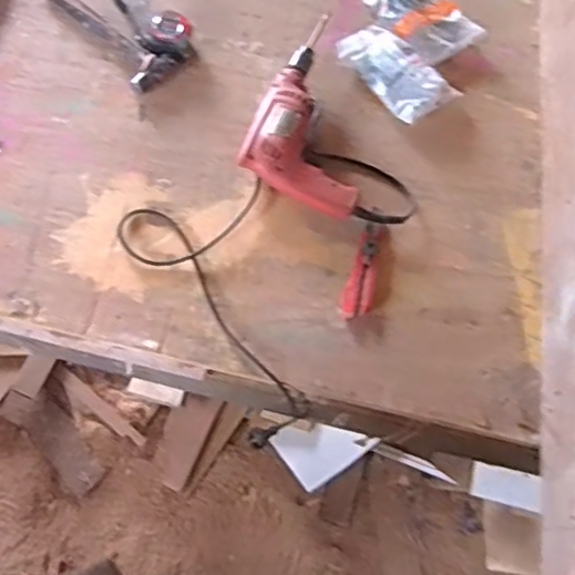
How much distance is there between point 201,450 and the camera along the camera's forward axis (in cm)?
151.5

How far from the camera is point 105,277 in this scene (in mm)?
802

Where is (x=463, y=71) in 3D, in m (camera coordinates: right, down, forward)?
(0.257, -0.327, 1.032)

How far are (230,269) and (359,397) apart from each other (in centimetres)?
22.2

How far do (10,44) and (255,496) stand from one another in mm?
1095

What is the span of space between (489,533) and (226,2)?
1.208 m

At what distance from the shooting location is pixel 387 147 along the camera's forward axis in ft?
3.115

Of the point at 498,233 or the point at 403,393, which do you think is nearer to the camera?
the point at 403,393

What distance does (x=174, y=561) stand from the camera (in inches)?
57.47

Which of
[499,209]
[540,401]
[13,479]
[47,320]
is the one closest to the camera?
[47,320]

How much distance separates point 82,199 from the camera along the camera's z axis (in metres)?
0.833

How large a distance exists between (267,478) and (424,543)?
39.8 cm

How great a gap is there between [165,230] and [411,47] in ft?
1.578

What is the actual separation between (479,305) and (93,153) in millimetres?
551

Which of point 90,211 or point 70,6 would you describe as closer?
point 90,211

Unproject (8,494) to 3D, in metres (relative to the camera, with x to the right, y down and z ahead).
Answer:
(-0.643, 0.481, 1.416)

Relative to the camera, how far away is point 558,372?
2.767ft

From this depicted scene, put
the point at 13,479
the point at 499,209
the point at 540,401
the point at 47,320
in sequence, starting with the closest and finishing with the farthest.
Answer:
the point at 47,320 → the point at 540,401 → the point at 499,209 → the point at 13,479

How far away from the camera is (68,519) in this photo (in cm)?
144.1

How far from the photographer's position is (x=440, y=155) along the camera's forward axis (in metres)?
0.972

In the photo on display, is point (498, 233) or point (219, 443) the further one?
point (219, 443)

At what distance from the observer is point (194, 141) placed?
909mm

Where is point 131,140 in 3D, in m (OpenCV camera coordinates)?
(-0.221, -0.208, 0.883)
